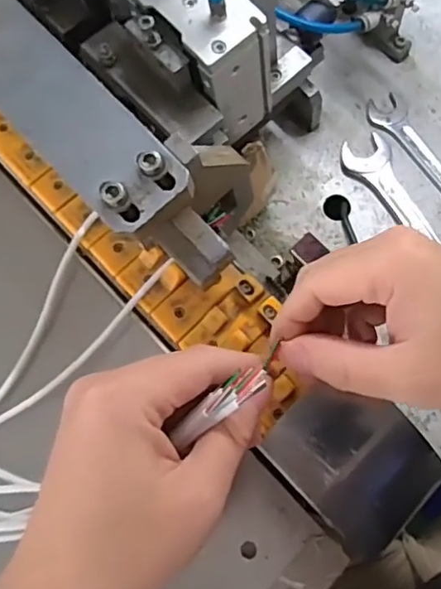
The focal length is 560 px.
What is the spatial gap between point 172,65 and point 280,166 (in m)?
0.188

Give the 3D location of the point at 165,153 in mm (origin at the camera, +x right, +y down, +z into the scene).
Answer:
(-22, -63, 250)

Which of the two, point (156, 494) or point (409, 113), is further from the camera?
point (409, 113)

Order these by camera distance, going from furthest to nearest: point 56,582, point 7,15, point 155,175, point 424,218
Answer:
point 424,218, point 7,15, point 155,175, point 56,582

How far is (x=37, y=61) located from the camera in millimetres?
268

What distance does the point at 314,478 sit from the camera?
0.278 metres

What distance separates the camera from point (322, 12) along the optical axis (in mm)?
380

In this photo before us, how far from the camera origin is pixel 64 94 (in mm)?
263

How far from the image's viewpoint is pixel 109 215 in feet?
0.812

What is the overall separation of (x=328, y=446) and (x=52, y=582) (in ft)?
0.435

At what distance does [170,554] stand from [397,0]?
377 mm

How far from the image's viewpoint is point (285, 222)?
1.494 feet

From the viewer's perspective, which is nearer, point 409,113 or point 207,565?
point 207,565

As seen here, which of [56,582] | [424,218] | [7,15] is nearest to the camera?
[56,582]

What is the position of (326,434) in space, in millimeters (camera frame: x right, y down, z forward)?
(55, 68, 284)

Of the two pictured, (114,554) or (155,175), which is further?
(155,175)

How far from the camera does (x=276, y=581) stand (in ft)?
0.953

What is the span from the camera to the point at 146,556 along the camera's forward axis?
212mm

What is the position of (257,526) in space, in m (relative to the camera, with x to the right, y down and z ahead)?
(0.022, 0.115, 0.298)

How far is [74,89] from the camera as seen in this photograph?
0.861 feet

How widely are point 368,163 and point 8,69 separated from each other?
0.286 m

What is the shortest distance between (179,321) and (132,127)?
0.108 m

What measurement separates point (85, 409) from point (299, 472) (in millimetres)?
115
